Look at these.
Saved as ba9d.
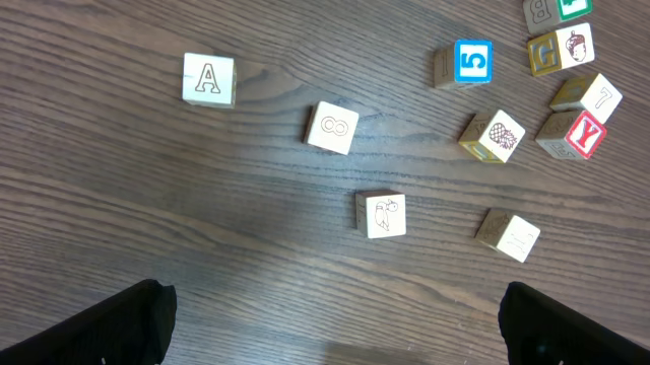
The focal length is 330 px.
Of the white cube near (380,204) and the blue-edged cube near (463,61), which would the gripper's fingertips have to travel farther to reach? the blue-edged cube
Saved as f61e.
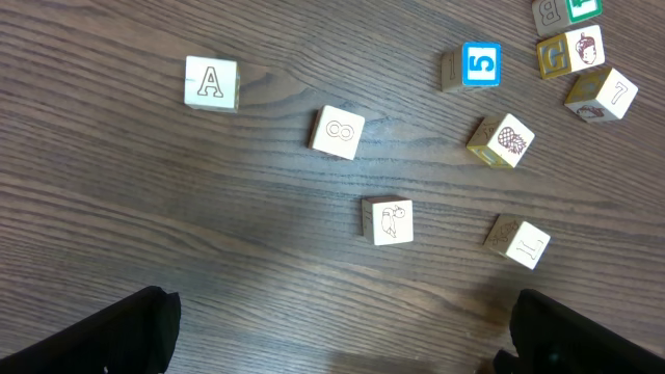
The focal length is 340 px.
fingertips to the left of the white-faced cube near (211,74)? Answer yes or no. no
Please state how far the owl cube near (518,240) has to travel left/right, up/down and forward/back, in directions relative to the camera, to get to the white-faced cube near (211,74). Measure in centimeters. left by 21.9 centimeters, up by 11.1 centimeters, back by 5.2 centimeters
